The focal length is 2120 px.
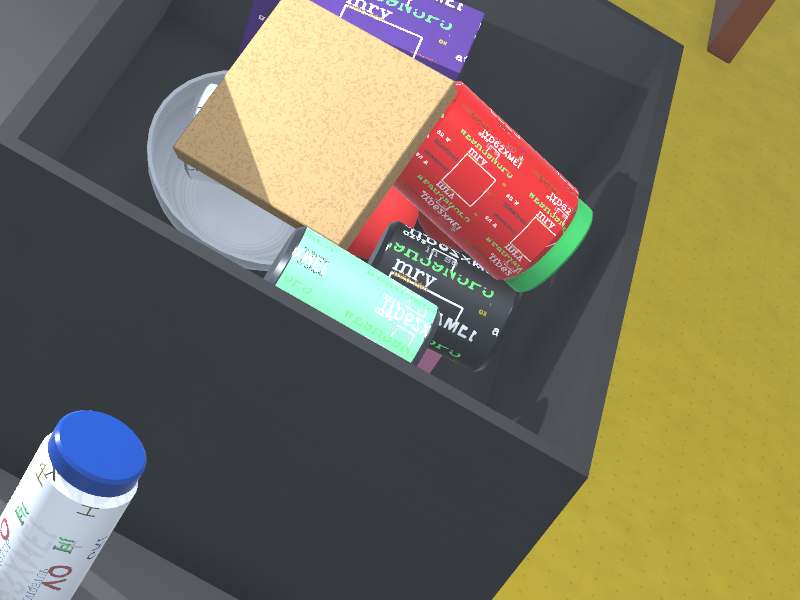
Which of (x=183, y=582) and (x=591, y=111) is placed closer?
(x=183, y=582)

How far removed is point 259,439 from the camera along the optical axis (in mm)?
1288

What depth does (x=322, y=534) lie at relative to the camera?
51.85 inches

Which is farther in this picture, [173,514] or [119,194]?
[119,194]

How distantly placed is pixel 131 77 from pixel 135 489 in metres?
0.583

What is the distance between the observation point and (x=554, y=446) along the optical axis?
49.53 inches

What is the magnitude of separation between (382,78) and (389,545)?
0.321 m

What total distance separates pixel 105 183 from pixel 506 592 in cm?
152.3

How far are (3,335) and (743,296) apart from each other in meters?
2.780

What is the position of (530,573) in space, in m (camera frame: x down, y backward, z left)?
(0.394, -3.051, -0.188)

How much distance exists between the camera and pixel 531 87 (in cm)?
178.3

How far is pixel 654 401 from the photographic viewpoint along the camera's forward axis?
3528 mm

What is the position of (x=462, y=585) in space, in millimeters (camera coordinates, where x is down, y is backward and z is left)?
(177, -1315, -39)

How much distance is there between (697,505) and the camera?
3.372 meters

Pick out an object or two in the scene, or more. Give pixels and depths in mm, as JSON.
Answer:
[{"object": "box", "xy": [315, 120], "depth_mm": 1417}]

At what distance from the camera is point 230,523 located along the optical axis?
1.328 meters

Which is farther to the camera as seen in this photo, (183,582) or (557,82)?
(557,82)

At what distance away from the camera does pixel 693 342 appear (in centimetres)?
372.2
